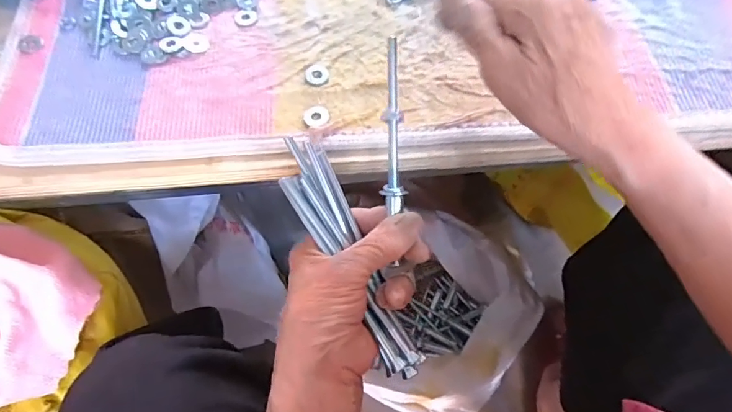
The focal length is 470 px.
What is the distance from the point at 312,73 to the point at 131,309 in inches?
10.60

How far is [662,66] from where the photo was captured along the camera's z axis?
384 mm

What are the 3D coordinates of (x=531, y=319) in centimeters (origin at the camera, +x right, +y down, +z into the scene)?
(21.3, 14.6, 60.7)

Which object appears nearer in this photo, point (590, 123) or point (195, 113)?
point (590, 123)

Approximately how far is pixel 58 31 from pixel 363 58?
0.877 ft

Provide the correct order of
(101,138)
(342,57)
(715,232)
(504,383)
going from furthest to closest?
(504,383), (342,57), (101,138), (715,232)

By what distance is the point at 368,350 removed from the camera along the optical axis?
290 mm

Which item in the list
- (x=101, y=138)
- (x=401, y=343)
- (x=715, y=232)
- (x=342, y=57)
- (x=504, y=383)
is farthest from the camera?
(x=504, y=383)

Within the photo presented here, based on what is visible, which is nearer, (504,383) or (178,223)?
(178,223)

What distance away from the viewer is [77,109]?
35.4cm

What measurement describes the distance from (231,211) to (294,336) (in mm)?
363

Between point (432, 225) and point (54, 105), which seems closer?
point (54, 105)

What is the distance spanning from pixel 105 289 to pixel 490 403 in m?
0.550

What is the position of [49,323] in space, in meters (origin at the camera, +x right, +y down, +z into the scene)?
(-0.235, 0.087, 0.342)

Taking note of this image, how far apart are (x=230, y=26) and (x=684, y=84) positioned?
37.3cm

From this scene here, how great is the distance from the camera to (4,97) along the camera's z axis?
1.190ft

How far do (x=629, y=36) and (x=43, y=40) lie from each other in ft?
1.638

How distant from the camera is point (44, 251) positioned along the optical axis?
14.16 inches

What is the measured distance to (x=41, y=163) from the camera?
0.335 meters

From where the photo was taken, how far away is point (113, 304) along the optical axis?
0.394 metres

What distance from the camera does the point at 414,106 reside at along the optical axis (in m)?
0.362

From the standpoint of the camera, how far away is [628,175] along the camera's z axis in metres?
0.246

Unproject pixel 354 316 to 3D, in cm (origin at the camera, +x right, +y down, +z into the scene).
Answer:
(-0.7, 6.5, 27.8)
